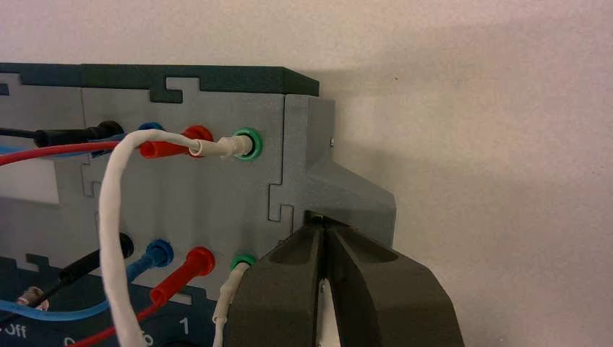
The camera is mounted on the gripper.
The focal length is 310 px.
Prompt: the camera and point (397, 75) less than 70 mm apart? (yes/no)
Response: no

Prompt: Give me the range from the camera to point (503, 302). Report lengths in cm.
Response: That's 13.3 cm.

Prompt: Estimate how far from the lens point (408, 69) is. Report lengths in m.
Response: 0.125 m, roughly.

